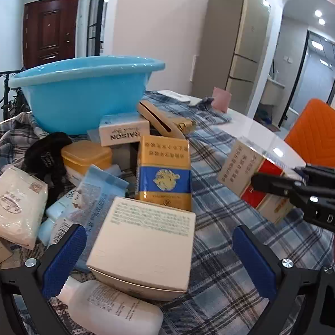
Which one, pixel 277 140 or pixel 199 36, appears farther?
pixel 199 36

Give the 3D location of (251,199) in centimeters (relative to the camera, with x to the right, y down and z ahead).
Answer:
(8.9, 3.2, 16.6)

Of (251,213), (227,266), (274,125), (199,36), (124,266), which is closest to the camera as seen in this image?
(124,266)

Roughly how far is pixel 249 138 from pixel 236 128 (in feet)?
0.141

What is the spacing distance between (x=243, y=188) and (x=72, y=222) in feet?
0.539

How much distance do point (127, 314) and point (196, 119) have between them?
1.182 feet

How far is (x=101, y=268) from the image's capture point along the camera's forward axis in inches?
3.01

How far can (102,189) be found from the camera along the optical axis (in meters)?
0.139

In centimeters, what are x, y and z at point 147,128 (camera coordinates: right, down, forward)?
(-2.2, -4.4, 18.7)

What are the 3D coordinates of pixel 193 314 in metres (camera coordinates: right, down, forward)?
(0.024, 0.119, 0.103)

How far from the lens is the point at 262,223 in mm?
188

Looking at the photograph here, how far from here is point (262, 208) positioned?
161 mm

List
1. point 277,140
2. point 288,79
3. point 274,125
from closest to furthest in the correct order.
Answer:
point 277,140 < point 288,79 < point 274,125

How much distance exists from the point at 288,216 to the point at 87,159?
27.2 cm

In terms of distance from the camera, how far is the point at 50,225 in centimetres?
12.4

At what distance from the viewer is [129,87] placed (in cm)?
23.8

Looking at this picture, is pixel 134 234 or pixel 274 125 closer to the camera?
pixel 134 234

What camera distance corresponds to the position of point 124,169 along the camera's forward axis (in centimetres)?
21.6

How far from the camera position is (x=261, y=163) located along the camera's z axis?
0.493 feet

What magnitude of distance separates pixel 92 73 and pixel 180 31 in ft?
5.658

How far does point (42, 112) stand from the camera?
20.8 centimetres

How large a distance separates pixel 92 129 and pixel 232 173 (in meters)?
0.208

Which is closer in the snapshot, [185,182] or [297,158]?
[185,182]
